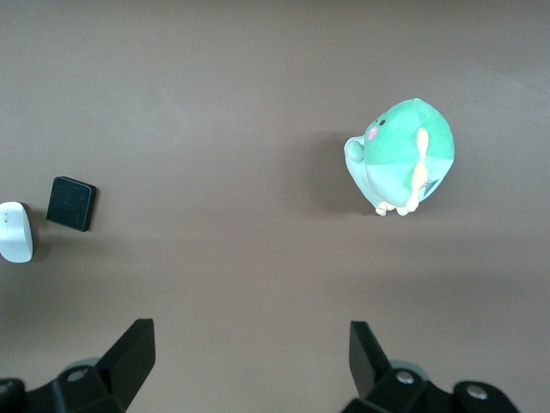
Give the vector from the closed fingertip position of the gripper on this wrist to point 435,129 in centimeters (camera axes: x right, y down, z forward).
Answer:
(18.6, -14.6, 20.3)

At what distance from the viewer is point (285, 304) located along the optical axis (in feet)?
1.940

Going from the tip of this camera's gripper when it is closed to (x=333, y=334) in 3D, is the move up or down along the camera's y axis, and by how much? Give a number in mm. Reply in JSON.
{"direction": "down", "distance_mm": 165}

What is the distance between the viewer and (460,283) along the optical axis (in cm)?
56.1

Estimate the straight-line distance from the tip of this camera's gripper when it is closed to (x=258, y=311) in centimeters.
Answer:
45.3

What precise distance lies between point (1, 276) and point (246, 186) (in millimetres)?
507

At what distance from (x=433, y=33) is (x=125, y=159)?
0.550 meters

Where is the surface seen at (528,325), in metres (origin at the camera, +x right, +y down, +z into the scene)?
(0.426, 0.200, 0.560)

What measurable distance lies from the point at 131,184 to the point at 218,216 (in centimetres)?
16.7

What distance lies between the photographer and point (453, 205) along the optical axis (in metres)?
0.547

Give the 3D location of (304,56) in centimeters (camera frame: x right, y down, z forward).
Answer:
(4.4, -24.5, 53.7)

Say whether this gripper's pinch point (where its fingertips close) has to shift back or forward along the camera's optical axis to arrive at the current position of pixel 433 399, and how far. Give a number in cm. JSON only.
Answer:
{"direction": "back", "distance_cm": 6.3}

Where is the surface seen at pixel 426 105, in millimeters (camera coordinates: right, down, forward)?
(173, -118, 382)

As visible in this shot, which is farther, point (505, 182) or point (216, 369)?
point (216, 369)

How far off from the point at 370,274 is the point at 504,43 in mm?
419

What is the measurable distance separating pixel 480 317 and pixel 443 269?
0.108 meters

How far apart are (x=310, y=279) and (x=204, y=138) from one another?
0.304m

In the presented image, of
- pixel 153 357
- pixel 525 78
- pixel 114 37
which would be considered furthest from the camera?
pixel 114 37

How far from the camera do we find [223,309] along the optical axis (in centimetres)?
60.2

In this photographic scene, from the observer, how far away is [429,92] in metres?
0.528

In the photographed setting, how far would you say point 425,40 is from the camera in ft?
1.702

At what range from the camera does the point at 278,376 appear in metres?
0.610

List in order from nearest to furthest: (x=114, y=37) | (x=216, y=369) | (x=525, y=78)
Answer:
(x=525, y=78) → (x=114, y=37) → (x=216, y=369)

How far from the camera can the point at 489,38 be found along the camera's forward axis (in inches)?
20.12

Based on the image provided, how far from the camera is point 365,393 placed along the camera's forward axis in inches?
4.76

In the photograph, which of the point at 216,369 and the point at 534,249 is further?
the point at 216,369
